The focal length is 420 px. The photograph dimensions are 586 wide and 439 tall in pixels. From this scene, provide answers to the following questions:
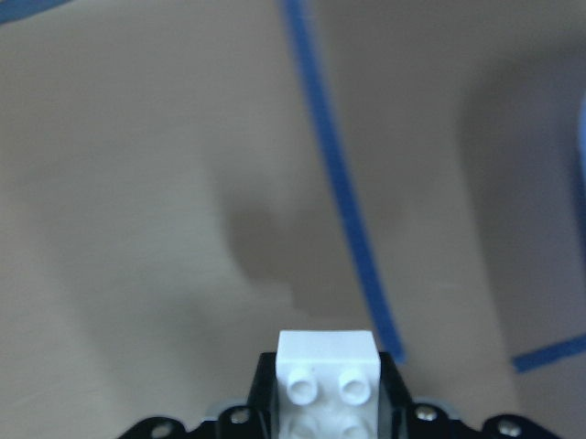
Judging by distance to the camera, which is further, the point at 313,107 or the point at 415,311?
the point at 415,311

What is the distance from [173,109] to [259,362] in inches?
4.83

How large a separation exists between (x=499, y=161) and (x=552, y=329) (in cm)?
9.6

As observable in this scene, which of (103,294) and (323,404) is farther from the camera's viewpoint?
(103,294)

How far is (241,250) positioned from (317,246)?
3.8cm

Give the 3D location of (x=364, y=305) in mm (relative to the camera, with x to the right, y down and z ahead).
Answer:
(35, 45, 220)

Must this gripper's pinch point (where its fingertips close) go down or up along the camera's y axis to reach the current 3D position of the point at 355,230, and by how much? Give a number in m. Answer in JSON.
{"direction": "up", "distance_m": 0.053}

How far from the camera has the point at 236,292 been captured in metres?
0.22

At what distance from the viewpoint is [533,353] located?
227 mm

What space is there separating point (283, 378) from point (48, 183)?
149mm

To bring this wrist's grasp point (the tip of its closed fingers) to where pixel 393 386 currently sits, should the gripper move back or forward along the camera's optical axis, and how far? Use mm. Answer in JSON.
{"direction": "back", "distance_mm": 30}

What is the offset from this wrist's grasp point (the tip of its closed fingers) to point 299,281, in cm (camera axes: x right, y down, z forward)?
(-1.0, -2.6, 5.7)

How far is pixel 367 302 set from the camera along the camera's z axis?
220 mm

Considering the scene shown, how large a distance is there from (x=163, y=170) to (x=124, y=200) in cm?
2.4

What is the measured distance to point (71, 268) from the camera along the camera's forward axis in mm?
213

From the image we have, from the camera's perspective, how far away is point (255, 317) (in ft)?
0.72

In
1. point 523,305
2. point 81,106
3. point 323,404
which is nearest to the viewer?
point 323,404

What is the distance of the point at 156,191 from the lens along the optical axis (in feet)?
0.68

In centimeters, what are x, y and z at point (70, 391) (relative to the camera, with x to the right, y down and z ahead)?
(-12.2, 9.3, 22.7)

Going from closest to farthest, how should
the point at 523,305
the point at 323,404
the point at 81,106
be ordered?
1. the point at 323,404
2. the point at 81,106
3. the point at 523,305

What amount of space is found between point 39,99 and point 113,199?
56 millimetres

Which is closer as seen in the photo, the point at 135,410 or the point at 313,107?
the point at 313,107

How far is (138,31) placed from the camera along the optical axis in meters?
0.19

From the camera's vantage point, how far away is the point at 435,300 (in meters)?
0.22

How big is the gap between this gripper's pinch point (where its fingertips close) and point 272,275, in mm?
68

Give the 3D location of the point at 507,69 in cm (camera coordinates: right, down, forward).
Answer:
(9.8, -6.9, 19.7)

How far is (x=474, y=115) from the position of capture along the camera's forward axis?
0.657ft
